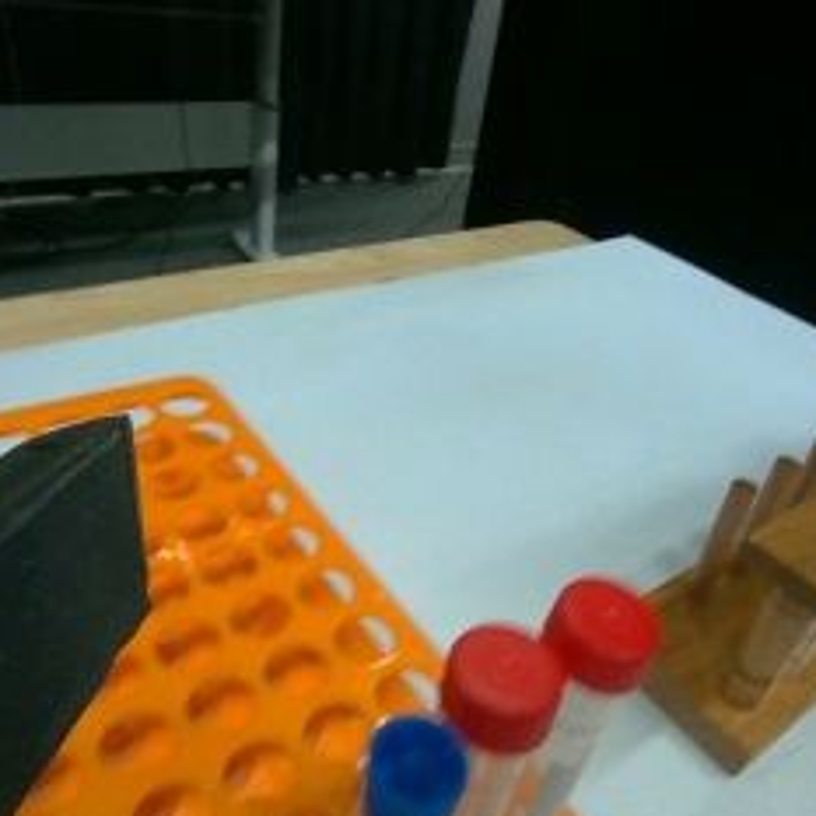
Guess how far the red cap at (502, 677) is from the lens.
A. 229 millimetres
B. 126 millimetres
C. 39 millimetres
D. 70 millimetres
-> B
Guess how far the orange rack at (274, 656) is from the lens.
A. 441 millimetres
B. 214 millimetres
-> B
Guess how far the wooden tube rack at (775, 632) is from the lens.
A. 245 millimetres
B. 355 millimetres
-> A
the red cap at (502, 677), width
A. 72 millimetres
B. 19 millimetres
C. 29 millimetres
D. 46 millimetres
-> B
